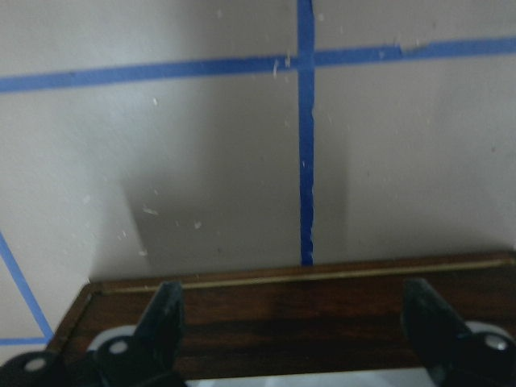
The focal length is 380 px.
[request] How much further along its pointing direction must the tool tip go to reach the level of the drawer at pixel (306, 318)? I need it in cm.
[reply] 8.7 cm ahead.
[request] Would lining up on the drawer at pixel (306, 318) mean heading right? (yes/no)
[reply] Yes
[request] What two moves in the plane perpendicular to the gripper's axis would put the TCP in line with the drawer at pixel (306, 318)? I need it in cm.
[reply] It's 1.5 cm right and 6.7 cm down.
